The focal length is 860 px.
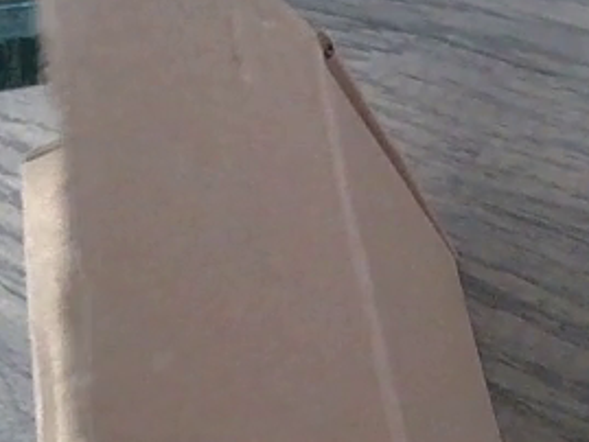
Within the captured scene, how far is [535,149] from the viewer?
23.4 cm

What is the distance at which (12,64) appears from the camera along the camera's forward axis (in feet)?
0.401

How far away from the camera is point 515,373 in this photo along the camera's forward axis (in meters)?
0.212

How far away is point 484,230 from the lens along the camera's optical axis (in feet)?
0.755

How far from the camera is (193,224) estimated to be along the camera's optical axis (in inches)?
3.48

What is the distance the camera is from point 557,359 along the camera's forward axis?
0.686ft

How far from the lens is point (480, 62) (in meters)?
0.251

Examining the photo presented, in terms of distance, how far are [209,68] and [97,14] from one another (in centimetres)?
1.8

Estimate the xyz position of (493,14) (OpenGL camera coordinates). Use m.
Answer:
(0.058, 0.059, -0.255)

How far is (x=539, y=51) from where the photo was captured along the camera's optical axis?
24.5 centimetres

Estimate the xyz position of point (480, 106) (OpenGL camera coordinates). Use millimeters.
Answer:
(52, 32, -245)

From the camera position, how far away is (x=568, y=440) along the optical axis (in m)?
0.200

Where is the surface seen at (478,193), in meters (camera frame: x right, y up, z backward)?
(0.050, 0.007, -0.235)

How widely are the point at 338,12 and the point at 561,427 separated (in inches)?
5.76
